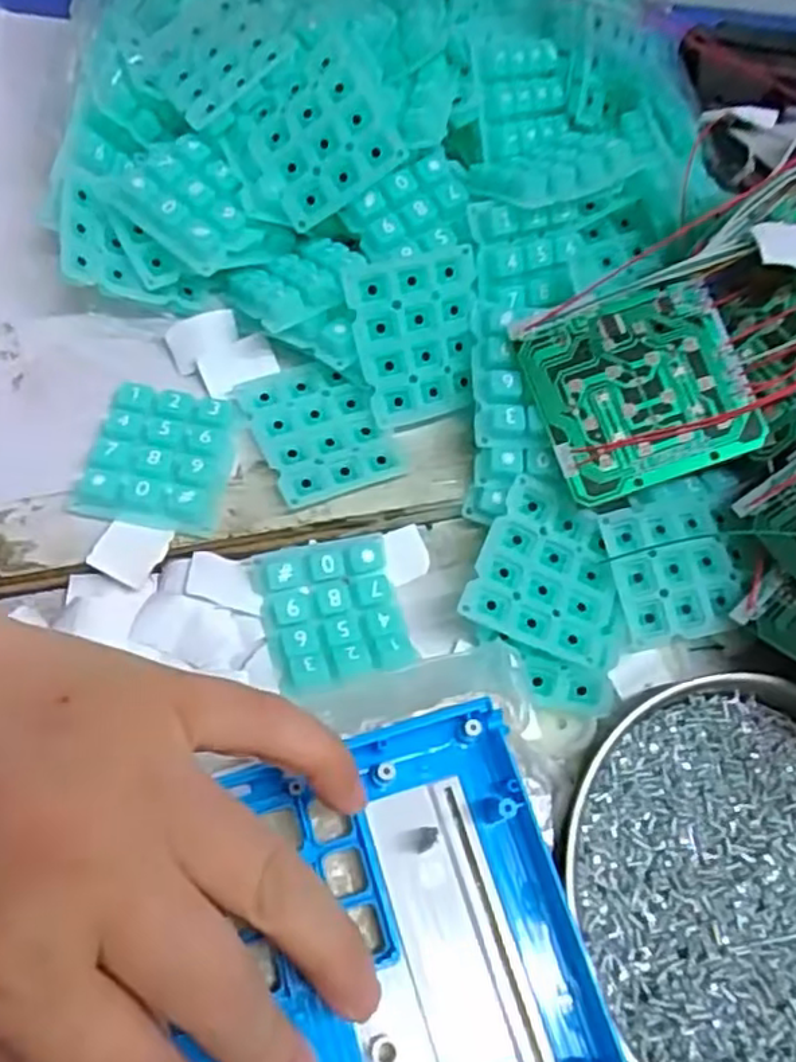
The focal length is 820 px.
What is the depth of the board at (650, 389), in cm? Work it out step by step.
Edge pixels: (543, 426), (735, 351)
Actual size ≈ 7.4 cm
Apparent size = √((735 − 543)² + (426 − 351)²) = 206 px
Distance from the camera = focal length × actual size ÷ apparent size = 820 × 7.4 ÷ 206 = 29.5 cm
